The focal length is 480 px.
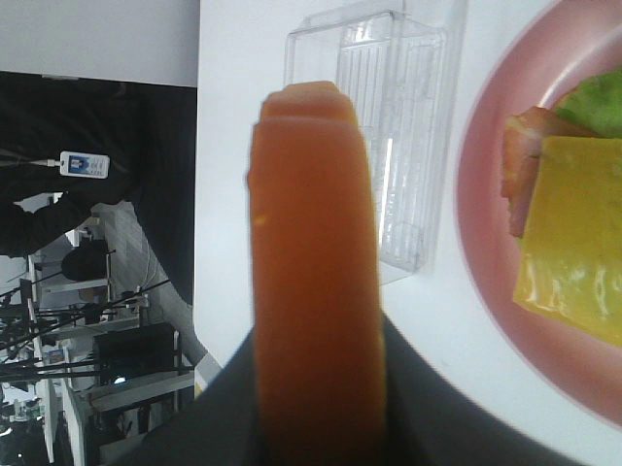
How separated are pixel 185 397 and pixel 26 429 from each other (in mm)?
786

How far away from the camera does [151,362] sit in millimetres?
2596

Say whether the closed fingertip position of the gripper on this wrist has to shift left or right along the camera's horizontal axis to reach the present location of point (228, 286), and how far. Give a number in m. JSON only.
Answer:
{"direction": "left", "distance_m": 0.109}

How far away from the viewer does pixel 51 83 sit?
104.7 centimetres

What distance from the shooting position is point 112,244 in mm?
3785

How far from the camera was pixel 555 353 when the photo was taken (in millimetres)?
251

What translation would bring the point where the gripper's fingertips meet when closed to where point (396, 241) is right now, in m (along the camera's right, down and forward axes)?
(0.065, -0.011, 0.249)

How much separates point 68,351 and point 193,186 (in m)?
2.446

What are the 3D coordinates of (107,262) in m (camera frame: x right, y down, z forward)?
(-1.570, 0.369, 3.775)

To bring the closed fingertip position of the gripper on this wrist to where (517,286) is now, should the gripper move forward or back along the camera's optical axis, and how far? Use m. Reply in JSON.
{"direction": "forward", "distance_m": 0.127}

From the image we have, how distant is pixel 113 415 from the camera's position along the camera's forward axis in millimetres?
2249

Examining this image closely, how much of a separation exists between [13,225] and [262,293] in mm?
1401

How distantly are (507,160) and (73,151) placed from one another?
107.1cm

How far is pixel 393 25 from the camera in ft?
1.029

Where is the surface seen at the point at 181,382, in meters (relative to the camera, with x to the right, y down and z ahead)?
(-0.647, 0.842, 2.445)

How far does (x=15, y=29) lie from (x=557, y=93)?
0.663 metres

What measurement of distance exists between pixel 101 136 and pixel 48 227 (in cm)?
35.2

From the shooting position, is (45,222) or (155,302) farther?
(155,302)

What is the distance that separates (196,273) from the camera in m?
0.742

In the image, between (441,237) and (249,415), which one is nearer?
(249,415)

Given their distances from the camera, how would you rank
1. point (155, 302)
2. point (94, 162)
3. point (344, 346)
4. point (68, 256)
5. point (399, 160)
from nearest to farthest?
point (344, 346)
point (399, 160)
point (94, 162)
point (155, 302)
point (68, 256)

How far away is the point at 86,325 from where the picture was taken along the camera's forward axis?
3198 mm

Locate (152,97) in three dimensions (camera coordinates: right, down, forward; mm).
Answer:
(-366, -272, 1128)

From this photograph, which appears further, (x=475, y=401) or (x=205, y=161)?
(x=205, y=161)

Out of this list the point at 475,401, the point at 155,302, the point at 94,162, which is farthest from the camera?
the point at 155,302

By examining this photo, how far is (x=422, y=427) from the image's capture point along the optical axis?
2.68 inches

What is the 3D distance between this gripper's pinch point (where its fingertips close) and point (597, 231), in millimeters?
157
